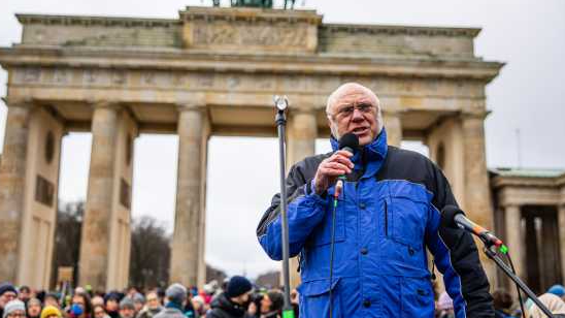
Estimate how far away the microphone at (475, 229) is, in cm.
315.8
